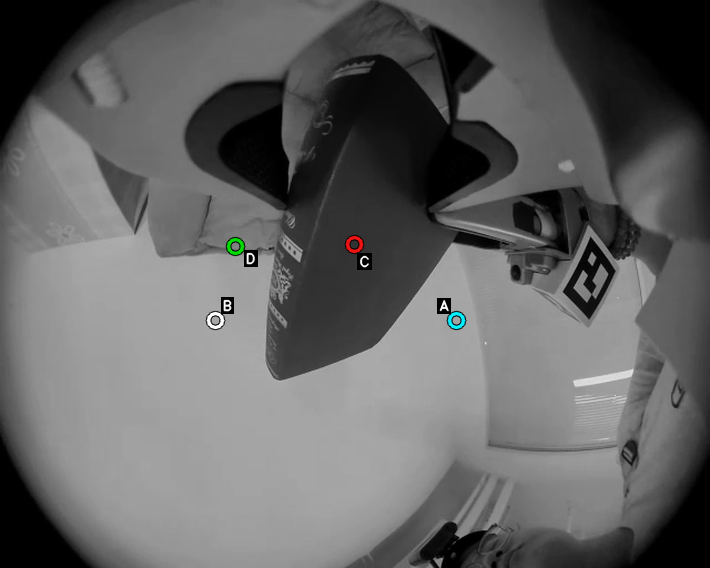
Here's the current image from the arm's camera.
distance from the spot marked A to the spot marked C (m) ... 1.32
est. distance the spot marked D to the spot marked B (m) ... 0.24
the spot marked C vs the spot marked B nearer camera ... spot marked C
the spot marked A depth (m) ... 1.15
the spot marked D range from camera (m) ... 0.43
